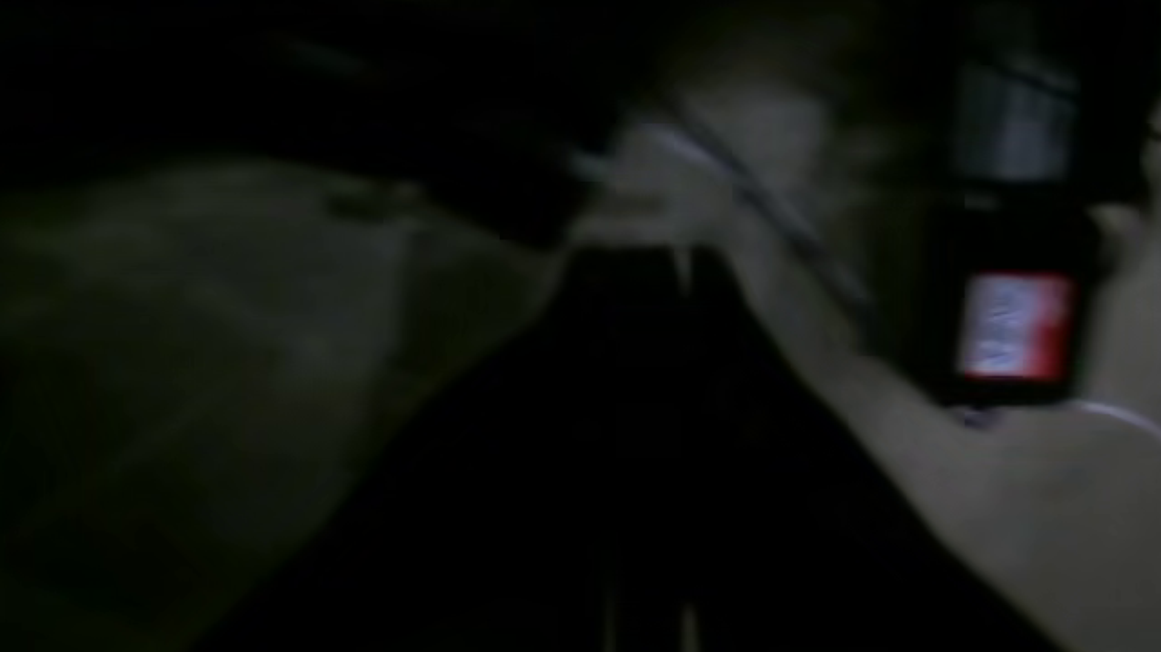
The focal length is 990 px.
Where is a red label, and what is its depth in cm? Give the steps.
Position in the image: (1012, 326)
Edges: (962, 323), (1069, 330)
Span in pixels = sqrt((1069 - 962)**2 + (330 - 323)**2) = 107 px
Physical span ~ 6.4 cm
Distance from the camera = focal length * physical span / span in pixels = 990 * 6.4 / 107 = 59.2 cm
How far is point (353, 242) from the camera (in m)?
0.664
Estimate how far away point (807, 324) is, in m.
0.720
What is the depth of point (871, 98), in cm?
62.0
